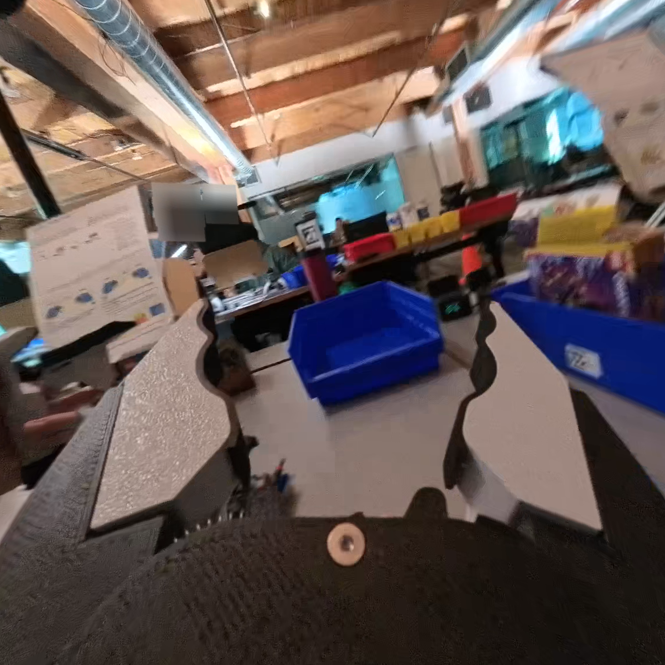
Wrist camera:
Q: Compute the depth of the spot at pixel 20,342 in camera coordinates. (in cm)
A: About 25.9 centimetres from the camera.
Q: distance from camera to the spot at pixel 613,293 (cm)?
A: About 33.4 centimetres from the camera.
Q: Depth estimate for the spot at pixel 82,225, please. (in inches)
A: It's about 30.6 inches away.
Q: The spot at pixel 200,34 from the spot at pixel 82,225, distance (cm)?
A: That's roughly 415.2 centimetres.
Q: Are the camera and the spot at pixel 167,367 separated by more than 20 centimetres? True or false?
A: false
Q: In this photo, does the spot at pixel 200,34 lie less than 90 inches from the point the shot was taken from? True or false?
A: false
